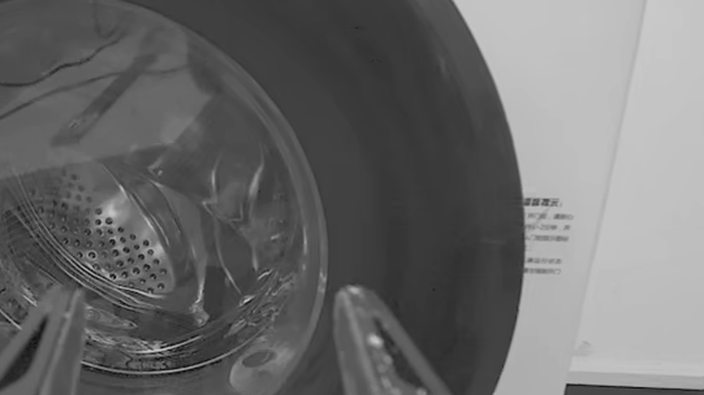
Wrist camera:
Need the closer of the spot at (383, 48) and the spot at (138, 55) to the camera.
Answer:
The spot at (383, 48).
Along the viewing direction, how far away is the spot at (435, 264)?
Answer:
0.338 m.
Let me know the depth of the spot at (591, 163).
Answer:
0.353 m.
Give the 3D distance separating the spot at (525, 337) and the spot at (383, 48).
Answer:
0.178 m.
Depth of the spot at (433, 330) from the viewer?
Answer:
0.345 m.
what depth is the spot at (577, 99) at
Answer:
0.345 m.
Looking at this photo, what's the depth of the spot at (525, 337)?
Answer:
0.377 m.
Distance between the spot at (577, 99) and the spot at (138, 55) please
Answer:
0.230 m.
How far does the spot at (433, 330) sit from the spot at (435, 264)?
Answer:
0.036 m.
